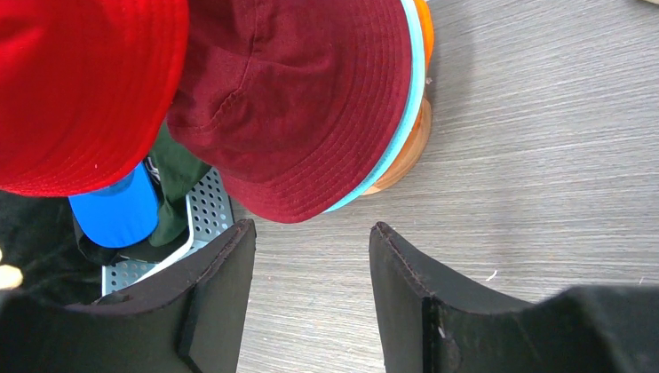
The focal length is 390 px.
more remote of the spot at (290, 150) and the spot at (91, 172) ... The spot at (290, 150)
camera depth of the spot at (420, 103) ... 31.3 centimetres
the spot at (91, 172) to the spot at (420, 103) dist ... 23.8 centimetres
camera-to-spot at (525, 218) distance ... 32.5 centimetres
the spot at (629, 83) z-depth ... 30.7 centimetres
closest between the spot at (504, 44) and the spot at (170, 272) ... The spot at (170, 272)
the spot at (170, 272) ↔ the spot at (504, 44) distance ... 38.7 centimetres
